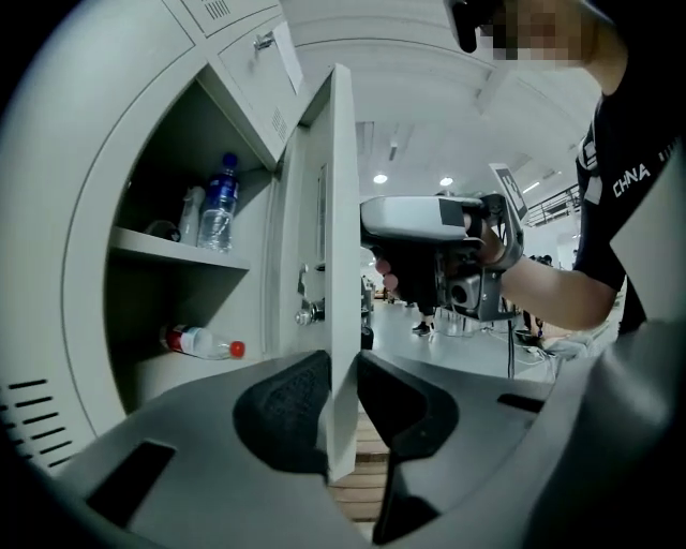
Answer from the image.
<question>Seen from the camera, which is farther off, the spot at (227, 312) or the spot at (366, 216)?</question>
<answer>spot at (227, 312)</answer>
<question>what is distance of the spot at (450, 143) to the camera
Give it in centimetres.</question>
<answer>328</answer>
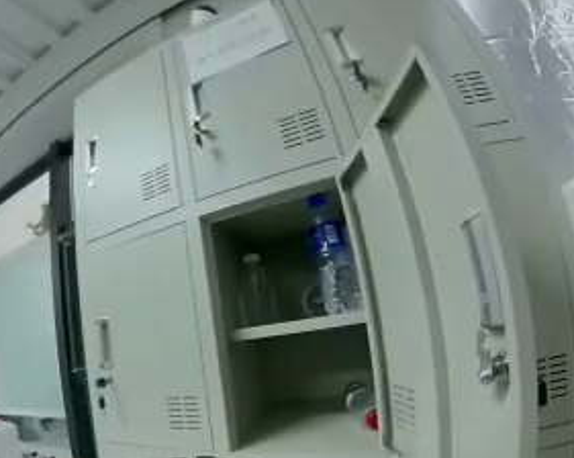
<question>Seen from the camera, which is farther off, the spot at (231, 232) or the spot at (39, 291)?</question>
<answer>spot at (39, 291)</answer>
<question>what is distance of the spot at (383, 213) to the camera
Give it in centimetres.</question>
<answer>41</answer>
